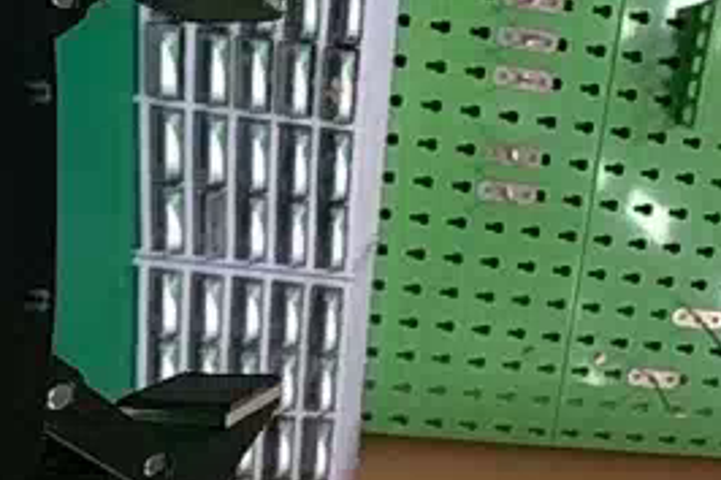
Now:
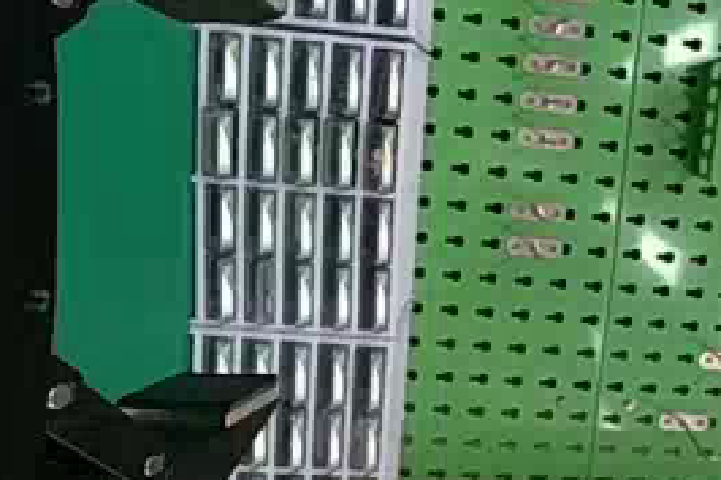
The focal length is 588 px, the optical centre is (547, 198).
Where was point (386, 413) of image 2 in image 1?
[343, 354]
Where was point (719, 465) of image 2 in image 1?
[687, 421]
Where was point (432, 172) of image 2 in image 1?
[401, 108]
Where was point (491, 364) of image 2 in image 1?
[459, 312]
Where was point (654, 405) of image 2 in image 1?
[624, 360]
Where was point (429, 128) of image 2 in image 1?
[399, 61]
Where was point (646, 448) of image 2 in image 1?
[614, 403]
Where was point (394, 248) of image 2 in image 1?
[353, 183]
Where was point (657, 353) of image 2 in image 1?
[630, 308]
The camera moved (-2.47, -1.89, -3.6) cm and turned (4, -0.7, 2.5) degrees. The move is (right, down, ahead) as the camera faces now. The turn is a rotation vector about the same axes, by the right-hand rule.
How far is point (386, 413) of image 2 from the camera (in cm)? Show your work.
Same point in image 1: (343, 354)
Lens distortion: small
Corrected for the turn = (343, 354) rotated by (-4, 0.7, -2.5) degrees = (355, 407)
Shift in x = 355 - 386 = -31 px
Pixels from centre = 355 - 547 = -192 px
Depth = (focal length * move right - pixels from centre * move ahead) / shift = (588 * (-2.47) - (-192) * (-3.6)) / (-31) = (-1452.36 - 691.2) / (-31) = -2143.56 / (-31) = 69.1 cm
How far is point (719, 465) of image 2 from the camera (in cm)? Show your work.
Same point in image 1: (687, 421)
Lens distortion: small
Corrected for the turn = (687, 421) rotated by (-4, 0.7, -2.5) degrees = (710, 463)
Shift in x = 710 - 719 = -9 px, too small to triangulate
Depth by eye ~ 88.9 cm
